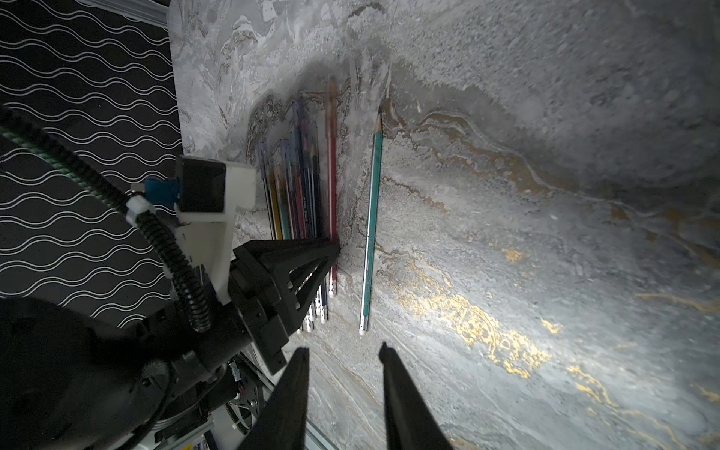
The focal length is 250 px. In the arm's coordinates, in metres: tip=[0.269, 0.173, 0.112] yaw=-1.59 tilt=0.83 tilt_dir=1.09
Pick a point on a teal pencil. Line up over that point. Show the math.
Teal pencil: pixel (378, 122)
Going straight down, the gripper lands at: (459, 286)
Gap right in the image ≈ -0.069 m
Gap up in the image ≈ 0.109 m
Image right, in the arm's axes = (cos(yaw), sin(yaw)) = (cos(-1.59), sin(-1.59)) = (-0.019, -1.000)
Image up, in the arm's axes = (-sin(yaw), cos(yaw)) = (1.000, -0.019)
Move = gap right * image right + gap up * image up = -0.069 * (-0.019, -1.000) + 0.109 * (1.000, -0.019) = (0.110, 0.067) m
New position = tip + move = (0.269, 0.173) + (0.110, 0.067) = (0.379, 0.240) m
Length of the move = sqrt(0.110^2 + 0.067^2) = 0.129 m
Lined up before moving (within 0.02 m)? 0.129 >= 0.02, so no
